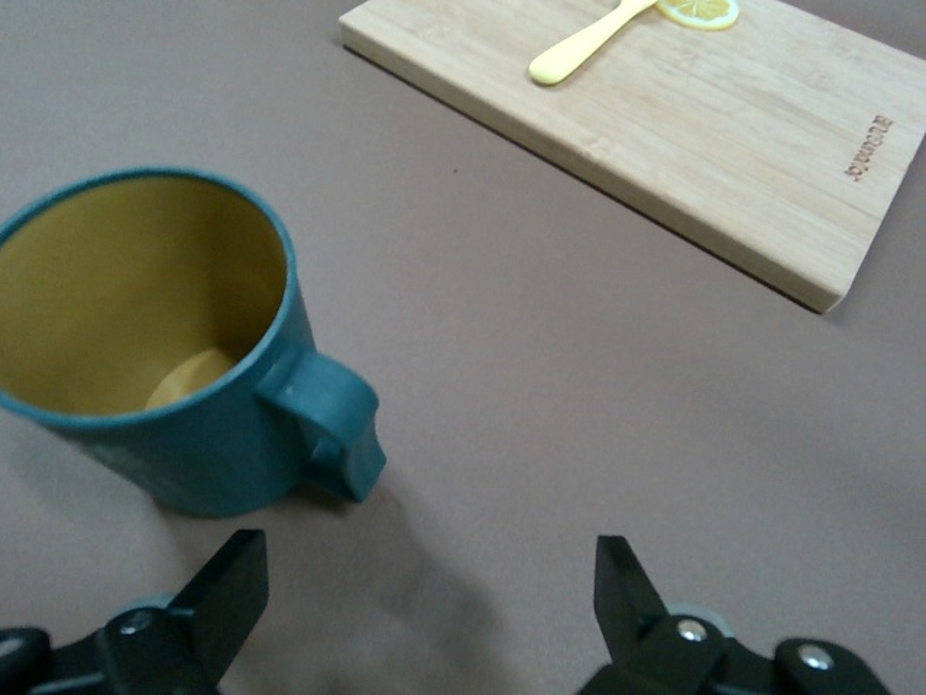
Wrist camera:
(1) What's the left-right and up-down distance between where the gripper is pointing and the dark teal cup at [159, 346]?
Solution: The offset is 4.2 in to the left and 2.4 in up.
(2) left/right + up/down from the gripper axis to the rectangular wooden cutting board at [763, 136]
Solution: The alignment correction needed for the rectangular wooden cutting board at [763, 136] in the tool frame is 7.1 in to the right and 6.8 in up.
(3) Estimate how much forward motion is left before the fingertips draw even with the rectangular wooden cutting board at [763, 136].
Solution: Looks like 6.7 in.
